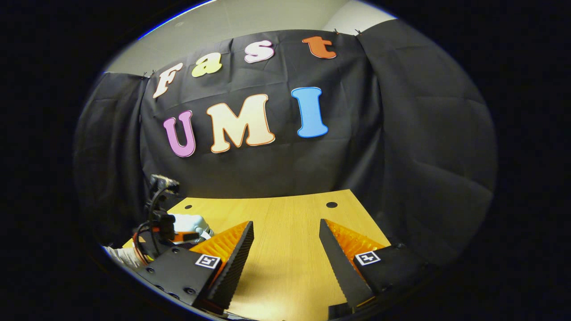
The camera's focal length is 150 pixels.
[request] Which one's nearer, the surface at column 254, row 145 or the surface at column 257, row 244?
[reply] The surface at column 257, row 244
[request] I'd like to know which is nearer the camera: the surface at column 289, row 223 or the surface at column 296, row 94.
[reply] The surface at column 289, row 223
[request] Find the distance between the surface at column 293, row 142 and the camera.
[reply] Roughly 77.3 cm
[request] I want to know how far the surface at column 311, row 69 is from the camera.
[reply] Roughly 66.9 cm
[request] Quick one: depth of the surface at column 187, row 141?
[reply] Roughly 76.5 cm
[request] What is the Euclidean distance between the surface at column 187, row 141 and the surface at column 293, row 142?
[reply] Roughly 68.0 cm
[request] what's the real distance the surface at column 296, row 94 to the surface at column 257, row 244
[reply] Roughly 83.3 cm
